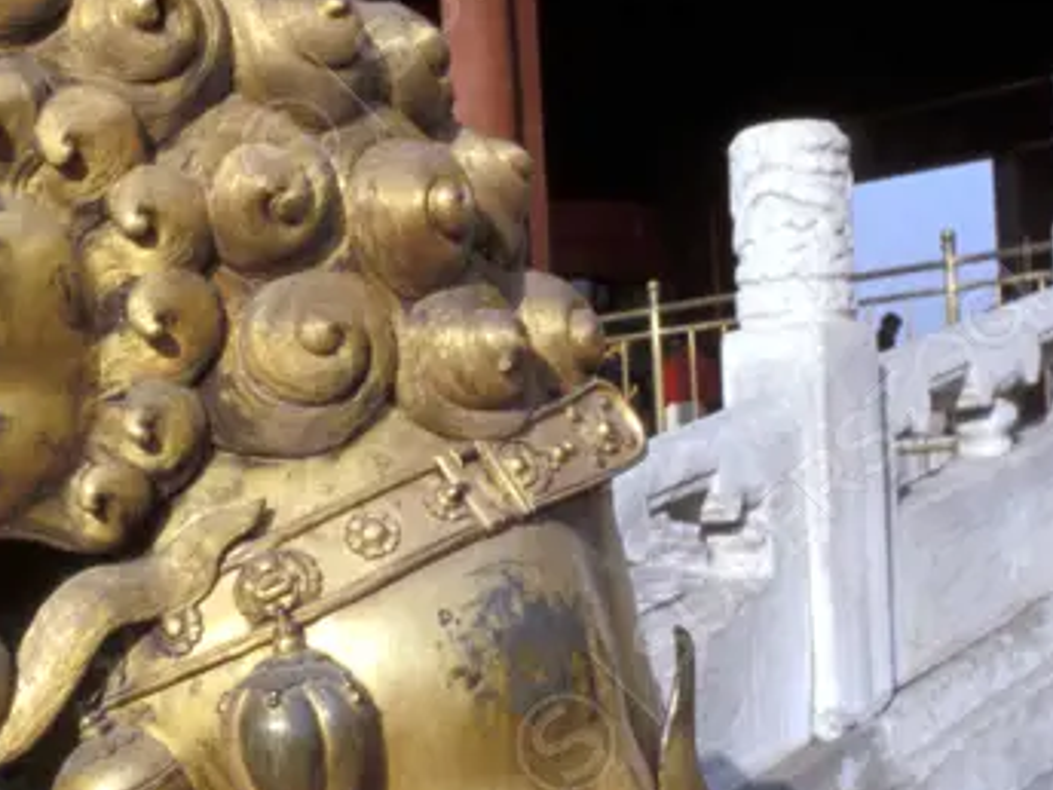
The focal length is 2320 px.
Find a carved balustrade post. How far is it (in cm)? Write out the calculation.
Location: (821, 405)
Opposite edges: (779, 124), (861, 721)
Size in the image = √((861 − 779)² + (721 − 124)²) = 603 px
Physical size ≈ 125.5 cm
Distance from the camera = focal length × physical size ÷ size in the image = 2320 × 125.5 ÷ 603 = 482.9 cm
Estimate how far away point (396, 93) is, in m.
1.906
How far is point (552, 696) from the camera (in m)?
1.731
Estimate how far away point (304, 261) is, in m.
1.796
